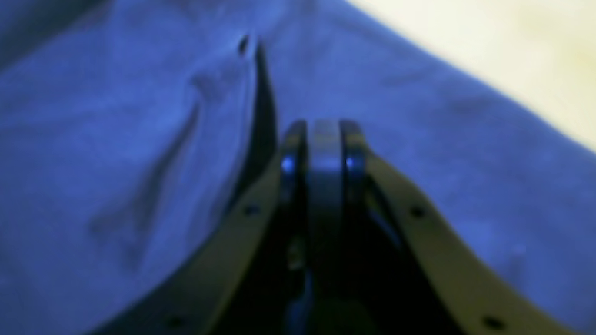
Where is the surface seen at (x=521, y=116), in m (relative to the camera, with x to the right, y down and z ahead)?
(0.079, -0.018, 0.143)

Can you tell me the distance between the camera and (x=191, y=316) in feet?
0.195

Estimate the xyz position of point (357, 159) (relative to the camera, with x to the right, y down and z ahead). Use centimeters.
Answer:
(1.4, -0.2, 9.7)

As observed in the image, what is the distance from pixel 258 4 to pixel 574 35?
0.118 meters

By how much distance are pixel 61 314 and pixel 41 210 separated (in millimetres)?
33

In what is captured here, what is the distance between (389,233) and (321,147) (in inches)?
1.09

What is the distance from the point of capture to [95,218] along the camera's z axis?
5.38 inches

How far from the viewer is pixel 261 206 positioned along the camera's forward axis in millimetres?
86

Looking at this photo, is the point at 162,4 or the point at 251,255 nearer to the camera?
the point at 251,255

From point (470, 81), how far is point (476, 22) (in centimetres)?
2.4

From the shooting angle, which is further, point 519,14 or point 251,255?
point 519,14

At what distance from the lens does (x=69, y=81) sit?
0.459 ft

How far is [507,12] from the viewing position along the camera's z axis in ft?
0.492

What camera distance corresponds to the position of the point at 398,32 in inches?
5.68

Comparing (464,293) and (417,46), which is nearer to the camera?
(464,293)

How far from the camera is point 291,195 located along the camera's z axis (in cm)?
9.3

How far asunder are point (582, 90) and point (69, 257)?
188mm

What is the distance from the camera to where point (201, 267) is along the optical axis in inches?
2.76

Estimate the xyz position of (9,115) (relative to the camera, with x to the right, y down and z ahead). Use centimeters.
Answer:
(-9.0, -1.6, 13.8)

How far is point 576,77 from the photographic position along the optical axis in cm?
15.1

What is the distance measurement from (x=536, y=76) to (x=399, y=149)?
62 mm
